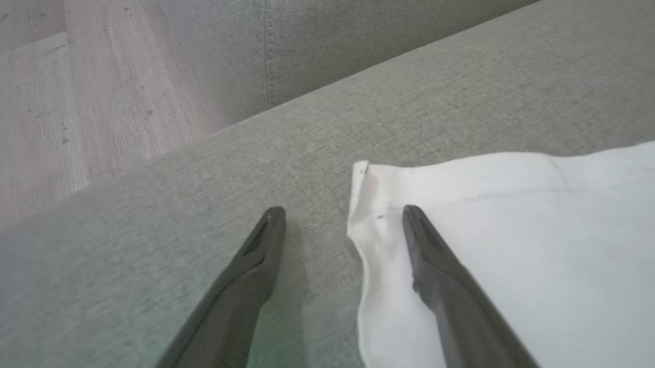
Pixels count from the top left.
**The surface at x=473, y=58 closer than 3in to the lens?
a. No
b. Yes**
a. No

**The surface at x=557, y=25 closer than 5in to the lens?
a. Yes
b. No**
b. No

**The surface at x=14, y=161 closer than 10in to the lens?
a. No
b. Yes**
a. No

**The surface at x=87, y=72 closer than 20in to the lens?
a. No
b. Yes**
a. No

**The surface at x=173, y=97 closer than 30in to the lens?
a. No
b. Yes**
b. Yes

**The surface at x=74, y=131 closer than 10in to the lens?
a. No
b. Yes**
a. No

